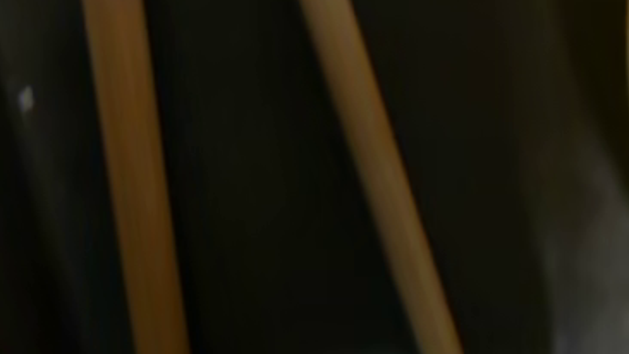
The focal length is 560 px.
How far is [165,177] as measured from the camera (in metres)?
0.090

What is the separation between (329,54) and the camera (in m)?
0.085

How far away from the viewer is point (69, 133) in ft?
0.285

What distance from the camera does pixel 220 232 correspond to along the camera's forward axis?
9.1cm

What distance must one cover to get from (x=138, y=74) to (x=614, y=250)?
8.2cm

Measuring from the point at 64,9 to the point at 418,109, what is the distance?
0.052 metres

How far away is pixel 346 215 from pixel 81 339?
4.5 cm

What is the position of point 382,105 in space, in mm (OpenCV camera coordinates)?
(11, -11, 87)

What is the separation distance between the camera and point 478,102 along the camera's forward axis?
0.293 feet

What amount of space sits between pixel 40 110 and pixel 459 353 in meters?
0.074

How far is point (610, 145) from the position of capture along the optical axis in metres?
0.090

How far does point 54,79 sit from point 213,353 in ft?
0.154

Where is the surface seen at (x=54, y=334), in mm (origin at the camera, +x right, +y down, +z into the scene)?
(-39, 24, 90)

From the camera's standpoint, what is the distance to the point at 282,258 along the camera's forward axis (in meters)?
0.092

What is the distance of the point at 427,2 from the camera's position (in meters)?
0.087

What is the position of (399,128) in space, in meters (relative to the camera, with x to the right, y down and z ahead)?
(0.014, -0.008, 0.090)

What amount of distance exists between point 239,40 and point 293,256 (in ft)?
0.112

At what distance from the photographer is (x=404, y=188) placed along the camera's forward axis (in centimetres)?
8.8
